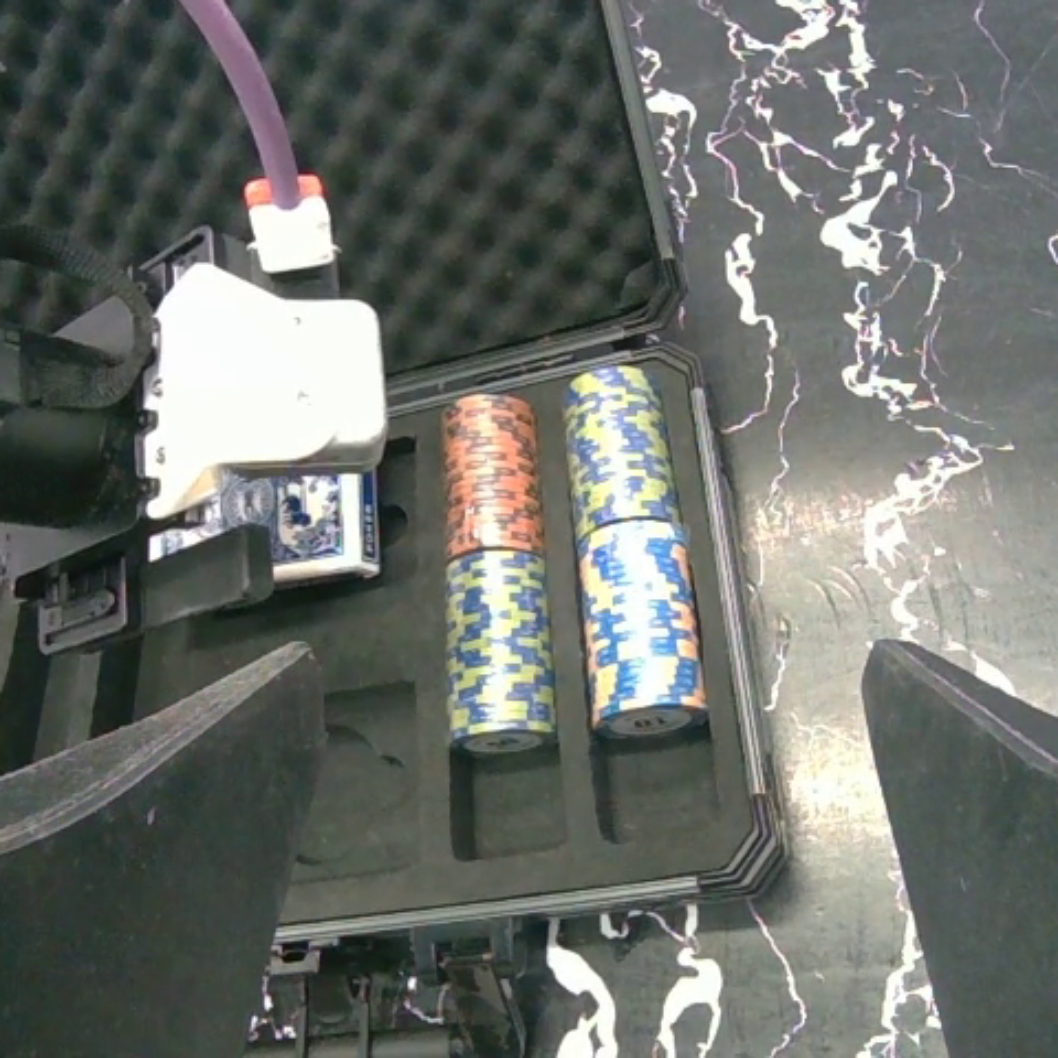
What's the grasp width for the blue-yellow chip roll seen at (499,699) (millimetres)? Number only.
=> 36
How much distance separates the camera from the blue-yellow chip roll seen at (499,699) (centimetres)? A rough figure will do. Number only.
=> 32
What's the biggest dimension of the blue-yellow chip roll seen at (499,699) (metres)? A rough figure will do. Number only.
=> 0.07
